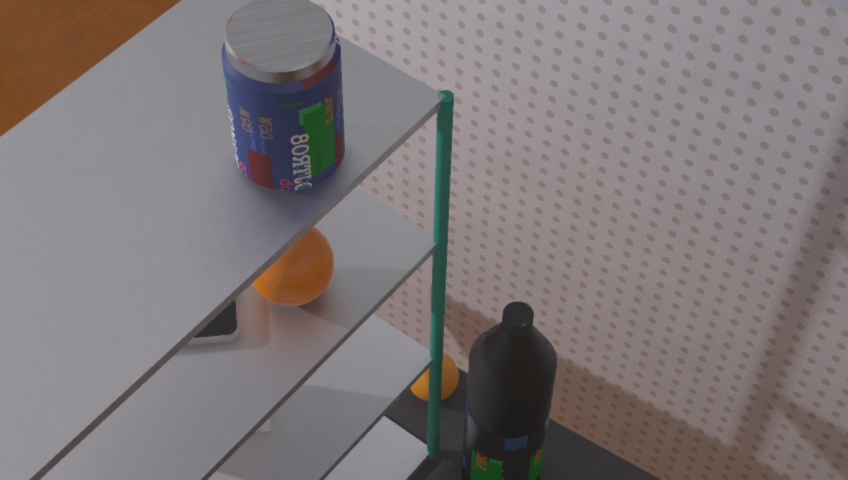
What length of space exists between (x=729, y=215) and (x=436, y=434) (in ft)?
1.40

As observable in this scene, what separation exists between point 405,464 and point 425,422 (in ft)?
0.22

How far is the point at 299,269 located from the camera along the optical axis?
1.24m

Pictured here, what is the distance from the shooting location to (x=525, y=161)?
6.011 ft

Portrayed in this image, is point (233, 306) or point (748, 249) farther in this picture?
point (748, 249)

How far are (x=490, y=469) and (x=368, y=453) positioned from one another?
0.16 meters

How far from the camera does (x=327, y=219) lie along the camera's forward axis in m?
1.36

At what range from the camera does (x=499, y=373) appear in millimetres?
1415

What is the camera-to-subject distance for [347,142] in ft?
3.81

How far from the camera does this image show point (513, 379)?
1414 mm

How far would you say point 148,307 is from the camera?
1.06m

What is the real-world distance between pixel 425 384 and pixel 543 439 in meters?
0.18

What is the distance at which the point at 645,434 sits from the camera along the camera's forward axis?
2.10 meters

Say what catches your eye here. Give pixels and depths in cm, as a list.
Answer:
- jar [284, 93]: 103.9 cm

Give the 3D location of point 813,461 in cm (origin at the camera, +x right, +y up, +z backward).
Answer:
(51.2, -29.1, -191.2)

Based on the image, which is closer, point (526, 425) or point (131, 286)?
point (131, 286)

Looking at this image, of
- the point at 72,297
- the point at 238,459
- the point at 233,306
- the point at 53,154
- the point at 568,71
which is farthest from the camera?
the point at 568,71

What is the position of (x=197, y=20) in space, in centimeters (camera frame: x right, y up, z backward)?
(-19.4, 18.8, -124.8)
